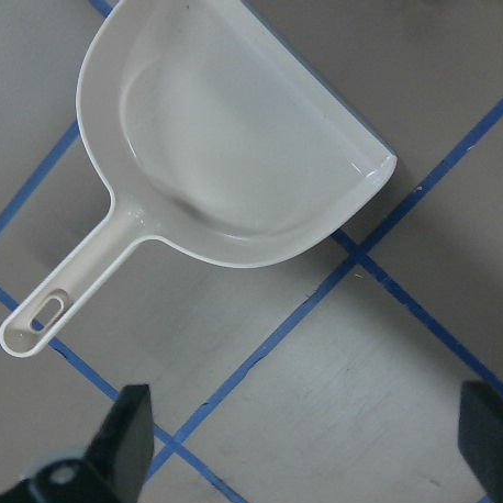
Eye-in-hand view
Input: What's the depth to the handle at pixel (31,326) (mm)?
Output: 358
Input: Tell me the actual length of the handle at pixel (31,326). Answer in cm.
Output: 12.7
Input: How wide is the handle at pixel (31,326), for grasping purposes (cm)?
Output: 2.9
